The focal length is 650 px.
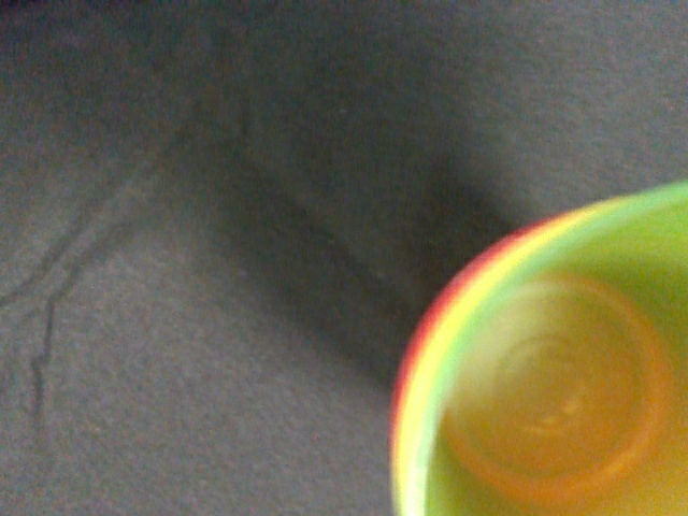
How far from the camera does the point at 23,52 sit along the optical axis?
0.197 meters

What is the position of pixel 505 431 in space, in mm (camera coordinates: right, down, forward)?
(40, 43, 163)

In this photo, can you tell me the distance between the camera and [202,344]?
0.639ft

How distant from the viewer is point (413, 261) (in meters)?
0.192

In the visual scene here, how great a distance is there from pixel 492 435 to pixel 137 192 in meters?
0.122

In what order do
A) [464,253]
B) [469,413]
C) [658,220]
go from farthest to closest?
[464,253] → [469,413] → [658,220]

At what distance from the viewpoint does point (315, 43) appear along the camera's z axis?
194mm

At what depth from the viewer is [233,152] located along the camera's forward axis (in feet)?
0.638

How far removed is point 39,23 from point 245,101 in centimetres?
6.6

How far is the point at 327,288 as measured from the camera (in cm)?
19.3

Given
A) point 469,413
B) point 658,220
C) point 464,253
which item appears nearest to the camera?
point 658,220

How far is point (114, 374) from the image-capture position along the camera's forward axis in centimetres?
19.6

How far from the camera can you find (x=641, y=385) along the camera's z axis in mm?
160

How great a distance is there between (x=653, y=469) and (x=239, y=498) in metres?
0.113

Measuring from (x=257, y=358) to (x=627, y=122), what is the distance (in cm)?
12.8

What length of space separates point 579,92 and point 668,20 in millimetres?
32

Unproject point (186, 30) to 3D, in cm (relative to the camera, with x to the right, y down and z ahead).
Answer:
(-4.7, -6.8, 19.5)

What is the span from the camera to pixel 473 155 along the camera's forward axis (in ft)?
0.629

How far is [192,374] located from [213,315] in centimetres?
1.9

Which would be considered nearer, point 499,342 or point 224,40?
point 499,342

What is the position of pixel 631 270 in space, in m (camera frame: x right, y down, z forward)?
(0.062, 0.002, 0.144)

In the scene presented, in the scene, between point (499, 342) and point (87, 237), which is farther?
point (87, 237)

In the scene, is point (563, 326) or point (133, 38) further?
point (133, 38)
